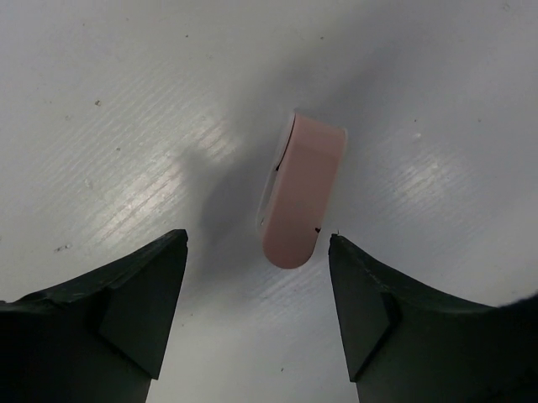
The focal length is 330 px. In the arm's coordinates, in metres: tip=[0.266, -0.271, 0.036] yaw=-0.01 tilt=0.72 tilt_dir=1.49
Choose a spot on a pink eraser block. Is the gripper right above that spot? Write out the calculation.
Pink eraser block: at (298, 203)
Where the gripper would land: (254, 230)
Offset right in the picture ≈ 0.018 m
Offset up in the picture ≈ 0.019 m
Picture right, in the arm's axes = (cos(yaw), sin(yaw)) = (cos(-0.01), sin(-0.01)) = (1.000, -0.010)
Picture up, in the arm's axes = (-sin(yaw), cos(yaw)) = (0.010, 1.000)
Move = offset right * picture right + offset up * picture up = 0.018 * (1.000, -0.010) + 0.019 * (0.010, 1.000) = (0.018, 0.019) m
Target = tip + move = (0.266, -0.271) + (0.018, 0.019) = (0.284, -0.252) m
Distance to move = sqrt(0.018^2 + 0.019^2) = 0.026 m
Lined up (within 0.02 m)? 0.026 >= 0.02, so no
